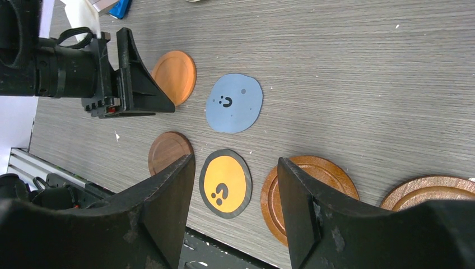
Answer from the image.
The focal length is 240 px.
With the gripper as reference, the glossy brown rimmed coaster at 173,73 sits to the left.
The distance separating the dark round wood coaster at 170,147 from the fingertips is 0.245m.
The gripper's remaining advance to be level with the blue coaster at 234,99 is 0.165m.
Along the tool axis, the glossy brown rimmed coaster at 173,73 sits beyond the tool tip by 0.234m.
